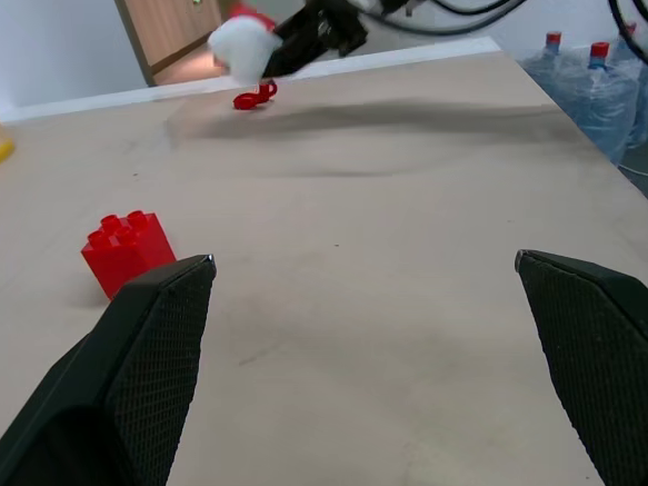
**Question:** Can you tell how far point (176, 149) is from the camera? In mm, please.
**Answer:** Depth: 445 mm.

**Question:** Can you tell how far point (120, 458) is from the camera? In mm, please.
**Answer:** Depth: 60 mm.

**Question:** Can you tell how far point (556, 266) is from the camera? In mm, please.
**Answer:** Depth: 89 mm.

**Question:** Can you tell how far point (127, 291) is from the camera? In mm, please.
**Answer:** Depth: 76 mm.

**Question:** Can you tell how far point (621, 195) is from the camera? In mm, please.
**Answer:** Depth: 254 mm.

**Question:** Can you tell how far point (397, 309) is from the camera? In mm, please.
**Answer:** Depth: 207 mm.

